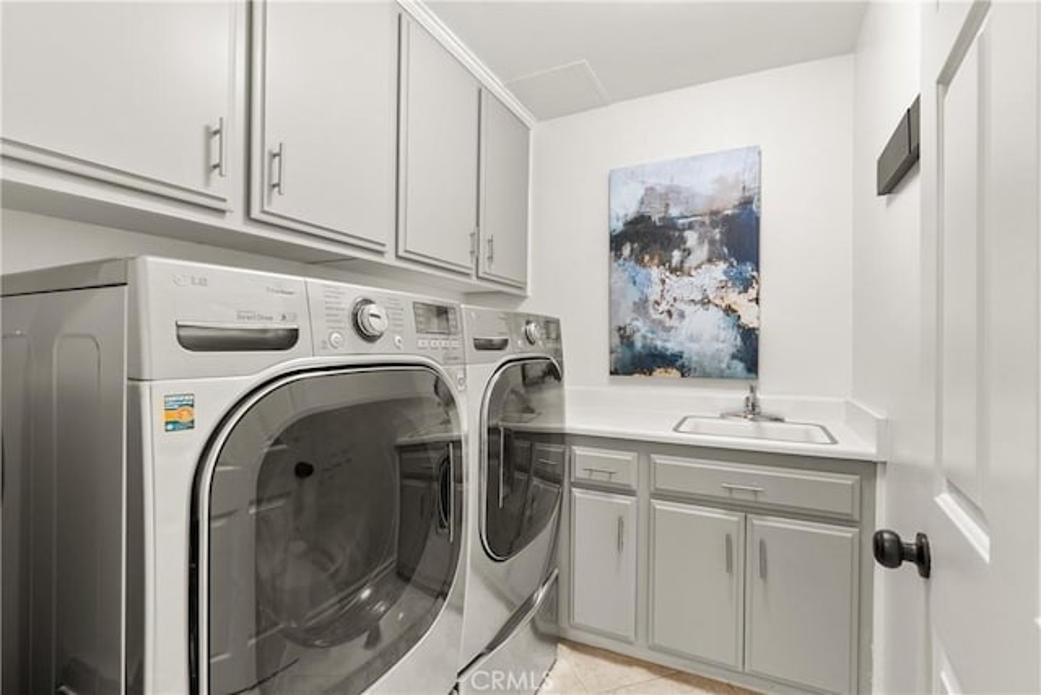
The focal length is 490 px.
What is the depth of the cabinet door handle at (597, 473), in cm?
186.4
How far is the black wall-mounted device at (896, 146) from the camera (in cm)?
124.8
